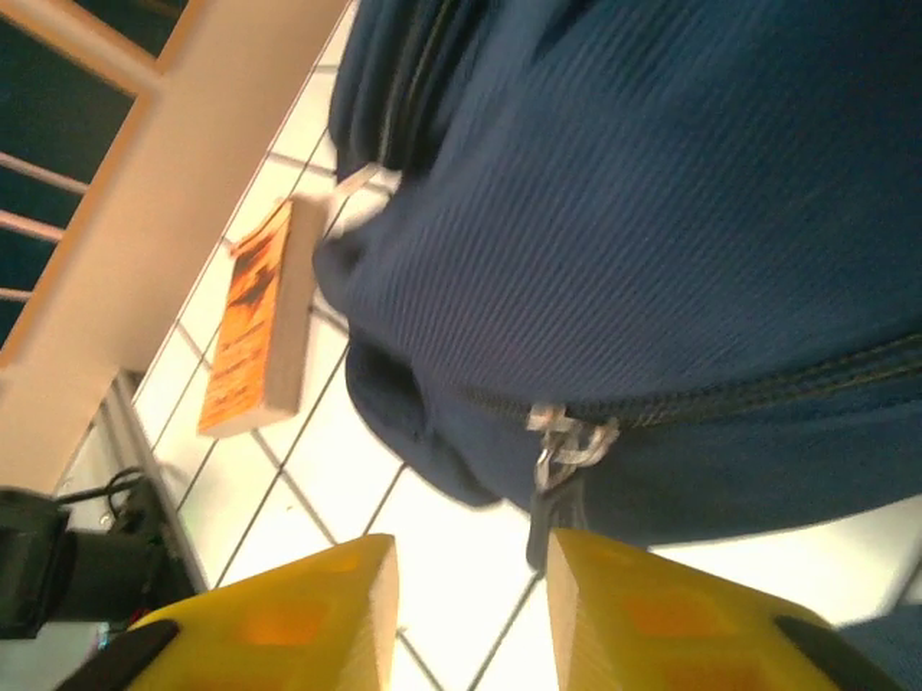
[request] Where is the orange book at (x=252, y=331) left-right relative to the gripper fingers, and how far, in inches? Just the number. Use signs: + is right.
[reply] -6.2
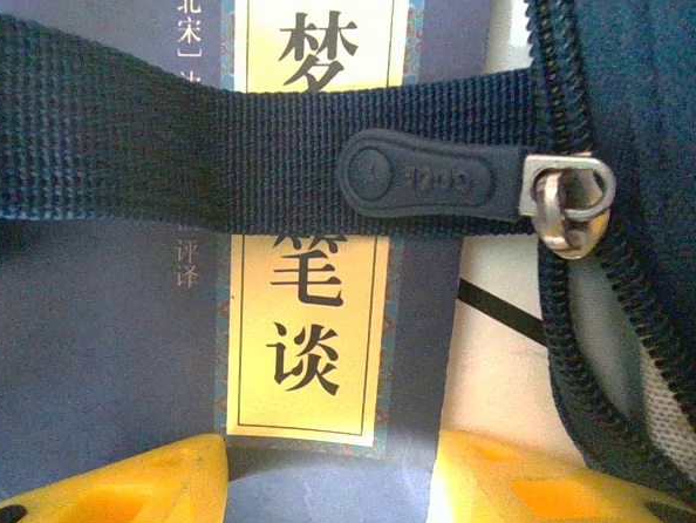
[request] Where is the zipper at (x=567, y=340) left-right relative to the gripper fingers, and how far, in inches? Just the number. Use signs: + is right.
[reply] 1.5
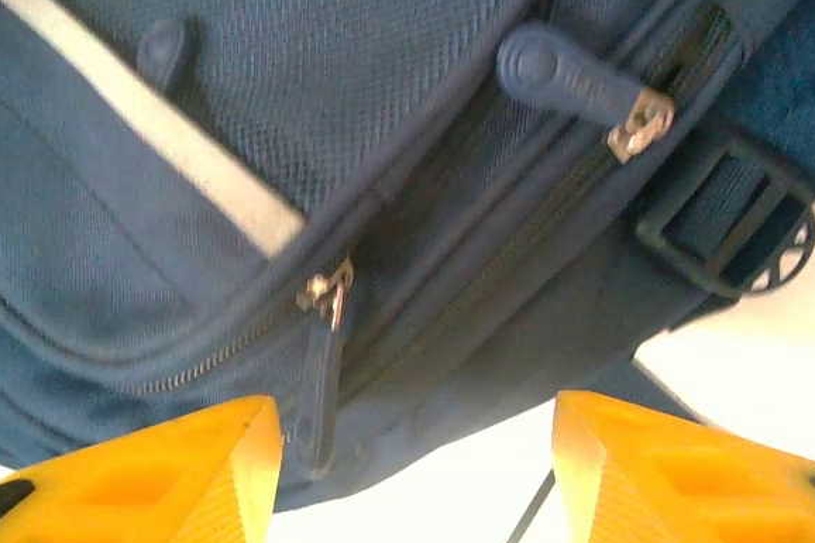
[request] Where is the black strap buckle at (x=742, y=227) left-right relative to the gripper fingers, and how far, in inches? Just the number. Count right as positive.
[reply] 3.2
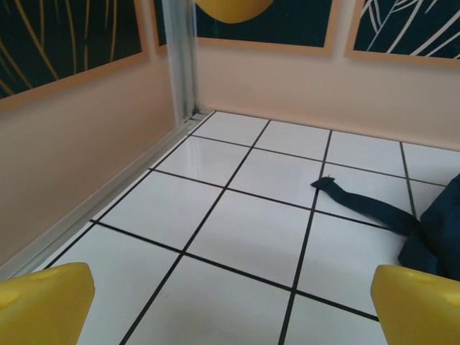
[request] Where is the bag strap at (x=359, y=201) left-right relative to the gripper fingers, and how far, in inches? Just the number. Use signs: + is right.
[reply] 5.4
